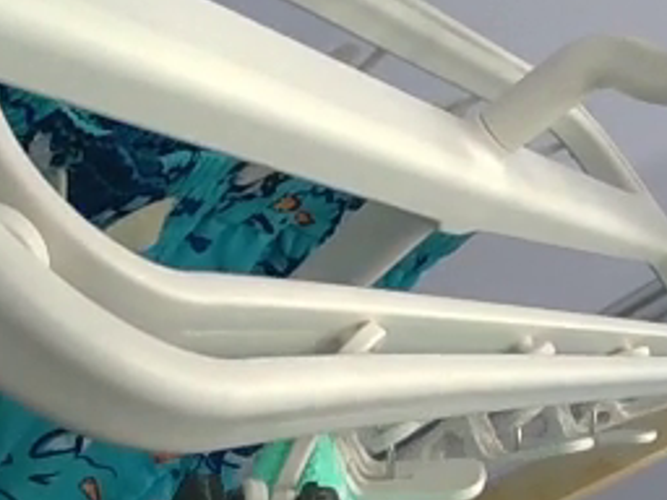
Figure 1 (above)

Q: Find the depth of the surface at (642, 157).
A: approx. 847 mm
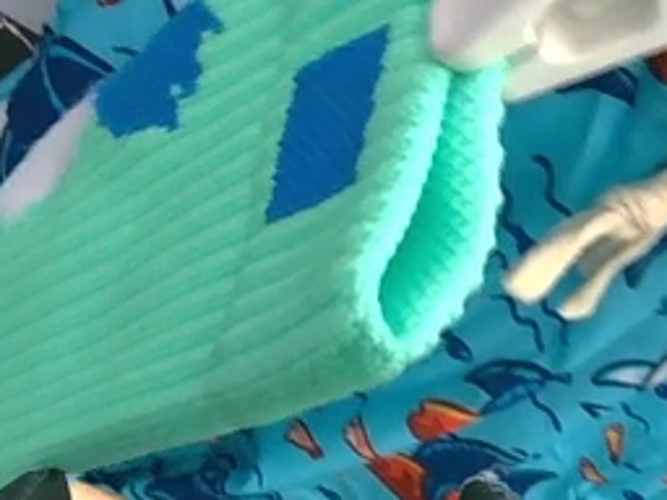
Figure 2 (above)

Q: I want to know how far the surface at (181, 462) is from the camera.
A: approx. 411 mm
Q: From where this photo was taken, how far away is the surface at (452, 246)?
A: approx. 128 mm
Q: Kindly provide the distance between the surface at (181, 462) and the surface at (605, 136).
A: approx. 221 mm
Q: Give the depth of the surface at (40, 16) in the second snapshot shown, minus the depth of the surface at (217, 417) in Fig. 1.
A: 491 mm
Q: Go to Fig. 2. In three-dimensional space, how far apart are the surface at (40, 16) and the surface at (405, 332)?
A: approx. 518 mm
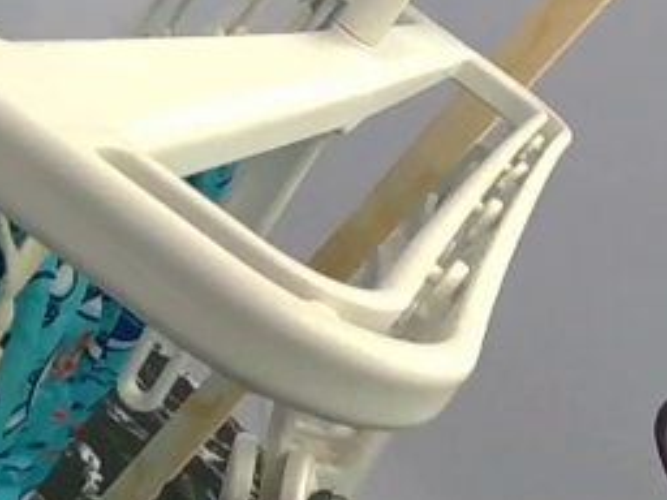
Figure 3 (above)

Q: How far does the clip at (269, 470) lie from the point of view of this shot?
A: approx. 129 mm
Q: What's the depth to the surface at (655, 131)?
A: approx. 1006 mm
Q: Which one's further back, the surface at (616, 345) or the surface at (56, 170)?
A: the surface at (616, 345)
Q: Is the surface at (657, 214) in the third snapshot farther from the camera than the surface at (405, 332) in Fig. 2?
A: yes
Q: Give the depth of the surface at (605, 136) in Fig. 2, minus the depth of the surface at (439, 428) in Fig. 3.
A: -816 mm
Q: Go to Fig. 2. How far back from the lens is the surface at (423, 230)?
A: approx. 129 mm
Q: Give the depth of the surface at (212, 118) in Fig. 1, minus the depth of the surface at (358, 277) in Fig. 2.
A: 32 mm
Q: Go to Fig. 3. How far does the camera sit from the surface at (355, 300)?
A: approx. 135 mm
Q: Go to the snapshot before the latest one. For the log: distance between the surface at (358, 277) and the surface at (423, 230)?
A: approx. 11 mm
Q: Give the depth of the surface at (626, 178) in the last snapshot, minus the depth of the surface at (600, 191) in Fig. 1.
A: 720 mm
